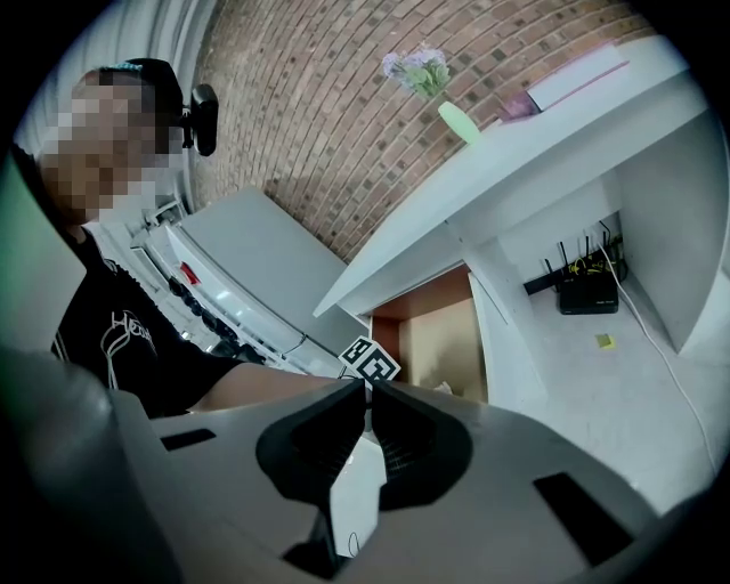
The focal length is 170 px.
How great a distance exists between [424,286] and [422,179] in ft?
1.893

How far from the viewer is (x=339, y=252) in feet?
3.647

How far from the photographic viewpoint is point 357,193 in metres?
0.785

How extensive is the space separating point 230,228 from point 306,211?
1.447 ft

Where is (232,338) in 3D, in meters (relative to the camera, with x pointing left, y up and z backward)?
(1.245, -0.440, -1.309)

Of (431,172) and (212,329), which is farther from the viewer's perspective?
(212,329)

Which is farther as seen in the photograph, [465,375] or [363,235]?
[363,235]

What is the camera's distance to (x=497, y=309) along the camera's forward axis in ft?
0.860

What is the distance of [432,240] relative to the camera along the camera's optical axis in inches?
8.72

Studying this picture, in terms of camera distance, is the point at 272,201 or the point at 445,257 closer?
the point at 445,257

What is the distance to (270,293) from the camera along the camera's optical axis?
2.370 feet

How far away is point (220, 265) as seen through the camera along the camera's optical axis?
619mm

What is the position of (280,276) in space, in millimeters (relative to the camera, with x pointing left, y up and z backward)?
(426, 66, -780)

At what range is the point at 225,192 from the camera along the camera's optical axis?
1058 millimetres

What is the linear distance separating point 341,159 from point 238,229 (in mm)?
613

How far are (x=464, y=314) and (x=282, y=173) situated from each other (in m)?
1.126

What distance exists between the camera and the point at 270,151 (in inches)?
29.02
